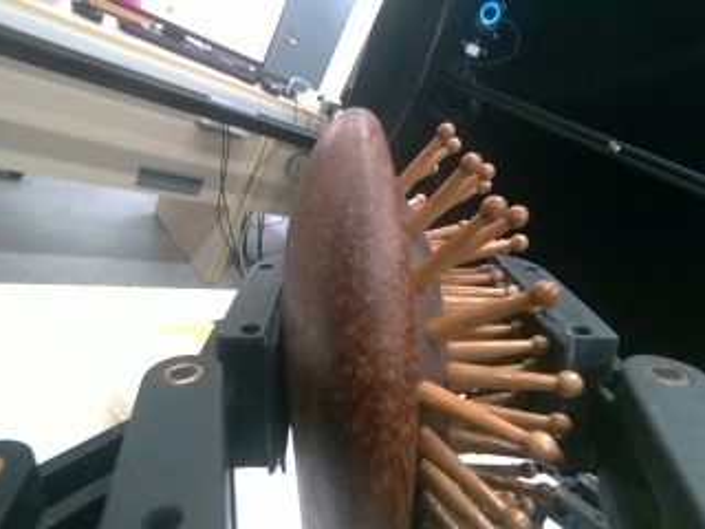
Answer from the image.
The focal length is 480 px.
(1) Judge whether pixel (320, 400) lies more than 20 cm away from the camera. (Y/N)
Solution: N
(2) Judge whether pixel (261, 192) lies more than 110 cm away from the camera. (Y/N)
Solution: Y
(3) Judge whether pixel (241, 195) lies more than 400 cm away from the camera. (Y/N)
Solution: N
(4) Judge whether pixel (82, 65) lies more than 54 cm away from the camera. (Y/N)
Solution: Y
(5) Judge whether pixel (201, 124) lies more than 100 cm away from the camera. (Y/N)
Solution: Y
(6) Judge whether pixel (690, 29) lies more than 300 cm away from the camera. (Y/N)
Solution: N
